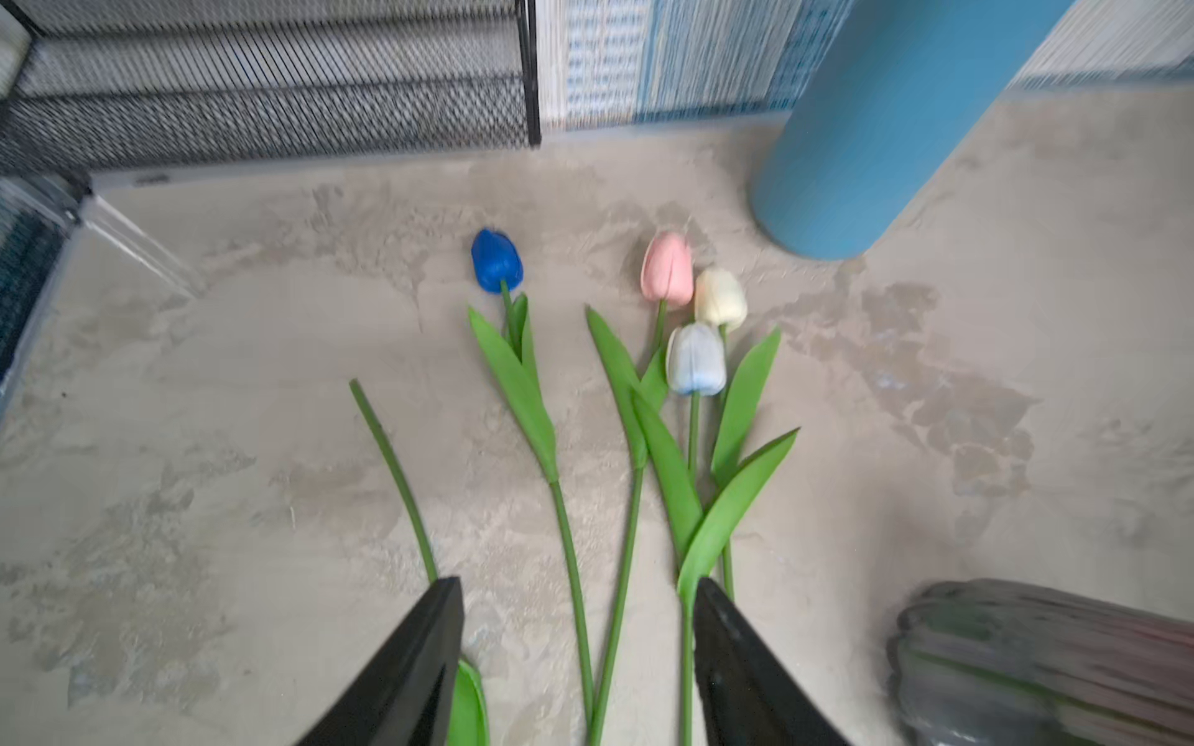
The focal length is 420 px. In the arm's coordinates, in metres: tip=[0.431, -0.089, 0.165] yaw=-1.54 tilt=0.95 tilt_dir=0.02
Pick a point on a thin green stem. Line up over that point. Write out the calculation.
Thin green stem: pixel (557, 495)
Going straight down, the gripper lands at: (564, 596)
Gap right in the image ≈ -0.004 m
Gap up in the image ≈ 0.049 m
Image right, in the arm's axes = (cos(yaw), sin(yaw)) = (cos(-1.54), sin(-1.54)) = (0.031, -1.000)
Image up, in the arm's axes = (-sin(yaw), cos(yaw)) = (1.000, 0.031)
Move = gap right × image right + gap up × image up = -0.004 × (0.031, -1.000) + 0.049 × (1.000, 0.031) = (0.049, 0.006) m
New position = tip + move = (0.431, -0.089) + (0.049, 0.006) = (0.480, -0.083) m
Distance to move = √(0.049² + 0.006²) = 0.049 m
Lined up before the move (within 0.02 m)? 0.049 ≥ 0.02, so no
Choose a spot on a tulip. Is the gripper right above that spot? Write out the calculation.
Tulip: pixel (665, 278)
Going straight down, the gripper lands at: (564, 596)
Gap right in the image ≈ 0.066 m
Gap up in the image ≈ 0.174 m
Image right, in the arm's axes = (cos(yaw), sin(yaw)) = (cos(-1.54), sin(-1.54)) = (0.031, -1.000)
Image up, in the arm's axes = (-sin(yaw), cos(yaw)) = (1.000, 0.031)
Move = gap right × image right + gap up × image up = 0.066 × (0.031, -1.000) + 0.174 × (1.000, 0.031) = (0.176, -0.061) m
New position = tip + move = (0.431, -0.089) + (0.176, -0.061) = (0.607, -0.150) m
Distance to move = √(0.176² + (-0.061)²) = 0.186 m
Lined up (within 0.02 m)? 0.186 ≥ 0.02, so no
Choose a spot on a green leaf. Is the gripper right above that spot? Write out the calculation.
Green leaf: pixel (752, 374)
Going straight down, the gripper lands at: (564, 596)
Gap right in the image ≈ 0.121 m
Gap up in the image ≈ 0.117 m
Image right, in the arm's axes = (cos(yaw), sin(yaw)) = (cos(-1.54), sin(-1.54)) = (0.031, -1.000)
Image up, in the arm's axes = (-sin(yaw), cos(yaw)) = (1.000, 0.031)
Move = gap right × image right + gap up × image up = 0.121 × (0.031, -1.000) + 0.117 × (1.000, 0.031) = (0.121, -0.117) m
New position = tip + move = (0.431, -0.089) + (0.121, -0.117) = (0.552, -0.206) m
Distance to move = √(0.121² + (-0.117)²) = 0.168 m
Lined up (within 0.02 m)? 0.168 ≥ 0.02, so no
